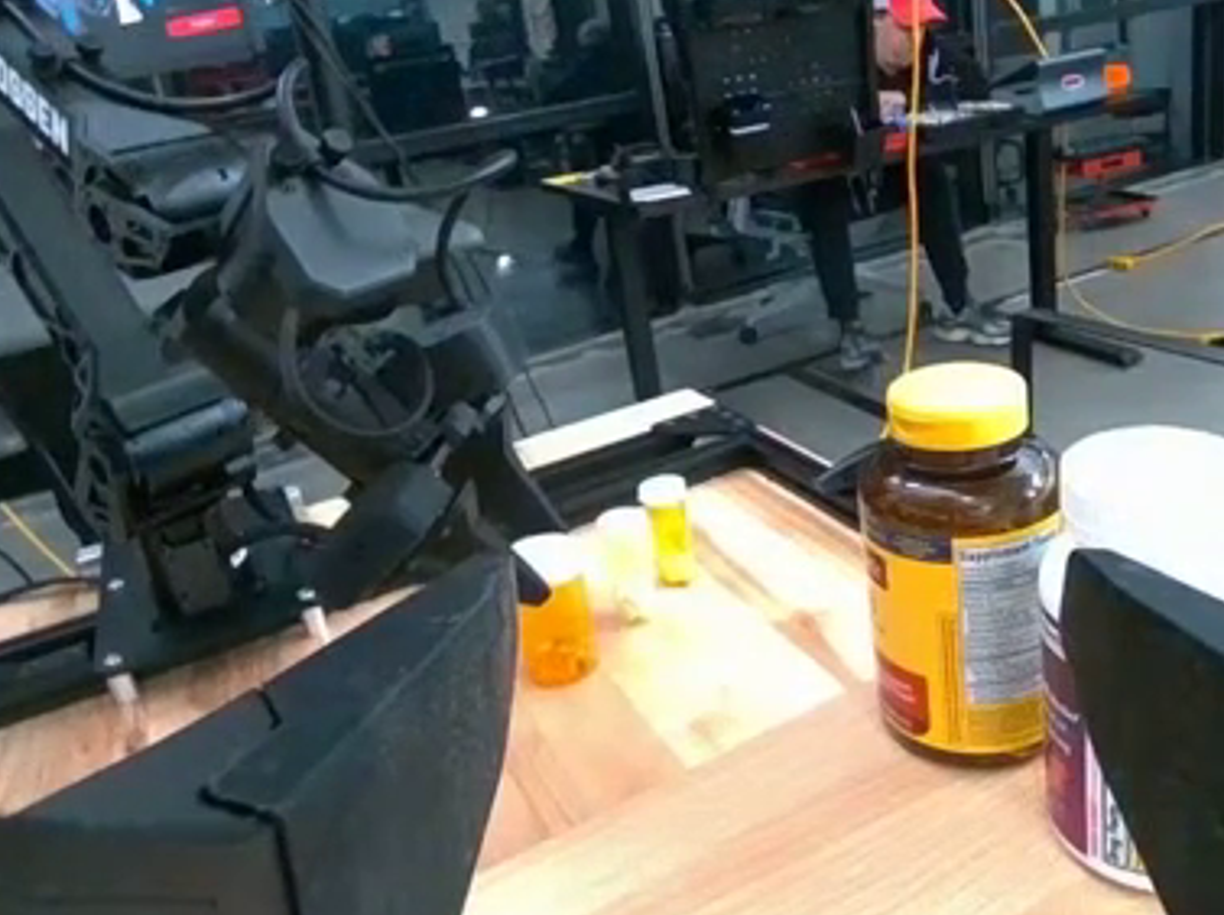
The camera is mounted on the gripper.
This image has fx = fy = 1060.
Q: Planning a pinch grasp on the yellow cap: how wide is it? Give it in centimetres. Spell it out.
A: four centimetres
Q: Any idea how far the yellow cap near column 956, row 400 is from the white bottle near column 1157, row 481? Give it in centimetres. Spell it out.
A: eight centimetres
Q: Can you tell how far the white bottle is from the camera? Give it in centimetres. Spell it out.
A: twenty-nine centimetres
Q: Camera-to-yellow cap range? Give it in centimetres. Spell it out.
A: thirty-five centimetres
